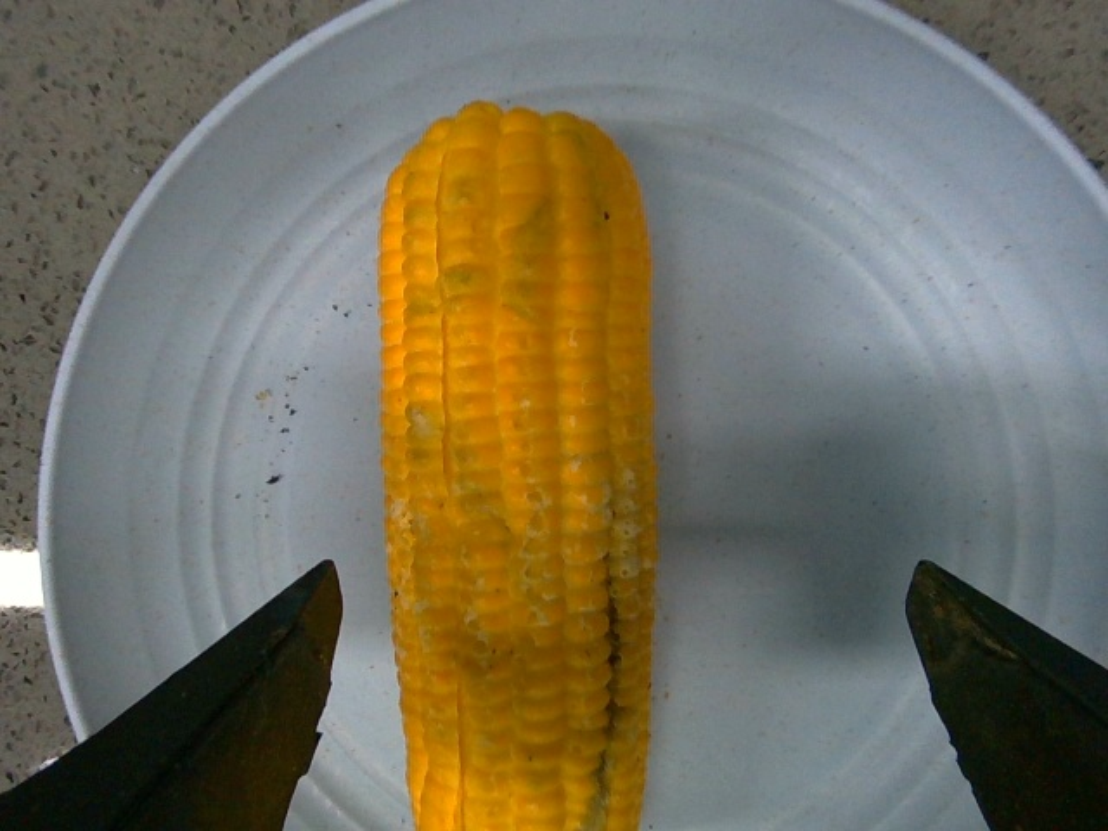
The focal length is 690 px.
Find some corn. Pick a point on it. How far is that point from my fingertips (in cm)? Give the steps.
Where the fingertips would meet: at (609, 578), depth ≈ 10.0 cm
Corn: at (516, 405), depth ≈ 10.6 cm
Forward = object depth − fingertip depth = 10.6 − 10.0 = 0.6 cm
Right of the fingertips ≈ -1.4 cm
Down from the fingertips ≈ -2.5 cm
Straight-line distance = √(forward² + right² + down²) = √(0.6² + (-1.4)² + (-2.5)²) = 2.9 cm
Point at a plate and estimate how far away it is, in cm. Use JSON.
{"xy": [878, 232], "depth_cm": 14.2}
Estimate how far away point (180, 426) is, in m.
0.148
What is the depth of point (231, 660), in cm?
7.7
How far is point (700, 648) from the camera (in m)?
0.151
